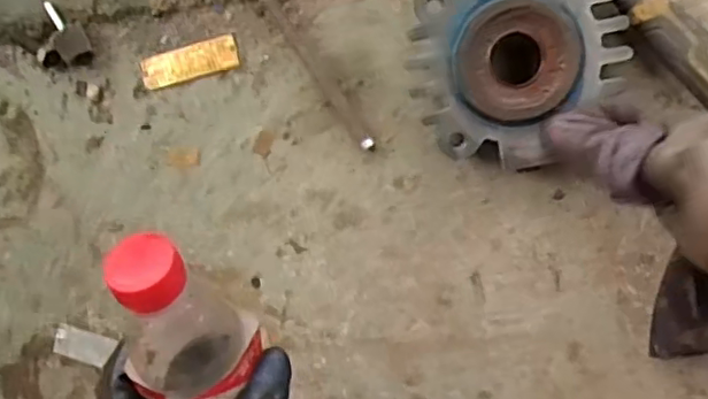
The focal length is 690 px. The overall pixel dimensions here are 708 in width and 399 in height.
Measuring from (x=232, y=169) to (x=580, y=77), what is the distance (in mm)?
261

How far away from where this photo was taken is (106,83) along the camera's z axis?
0.551 metres

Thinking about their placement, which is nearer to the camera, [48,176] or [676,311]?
[676,311]

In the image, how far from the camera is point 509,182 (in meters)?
0.488

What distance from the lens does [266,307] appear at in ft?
1.715

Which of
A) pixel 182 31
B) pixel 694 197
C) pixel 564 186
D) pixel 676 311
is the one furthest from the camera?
pixel 182 31

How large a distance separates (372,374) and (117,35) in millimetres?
331

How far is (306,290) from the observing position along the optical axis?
19.81 inches

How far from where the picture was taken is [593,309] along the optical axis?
47.8 centimetres

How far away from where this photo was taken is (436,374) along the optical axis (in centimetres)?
49.4

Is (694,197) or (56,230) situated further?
(56,230)

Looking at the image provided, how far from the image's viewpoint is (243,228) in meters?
0.532

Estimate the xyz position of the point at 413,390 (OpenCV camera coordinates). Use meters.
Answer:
(0.043, 0.137, 0.495)

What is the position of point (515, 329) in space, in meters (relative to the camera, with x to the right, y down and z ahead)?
(0.114, 0.092, 0.486)

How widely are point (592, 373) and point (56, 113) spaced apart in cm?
45.5

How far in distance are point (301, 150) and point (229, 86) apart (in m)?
0.077

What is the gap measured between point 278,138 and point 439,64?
5.50 inches

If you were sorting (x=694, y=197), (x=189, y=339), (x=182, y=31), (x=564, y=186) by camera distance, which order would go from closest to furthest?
(x=189, y=339)
(x=694, y=197)
(x=564, y=186)
(x=182, y=31)

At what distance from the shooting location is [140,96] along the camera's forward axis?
1.788 feet

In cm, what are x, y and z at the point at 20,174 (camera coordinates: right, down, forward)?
(-27.3, -2.1, 56.2)

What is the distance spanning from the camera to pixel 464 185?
1.615ft

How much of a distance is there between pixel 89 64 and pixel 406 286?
30.5 cm

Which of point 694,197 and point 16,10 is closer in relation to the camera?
point 694,197
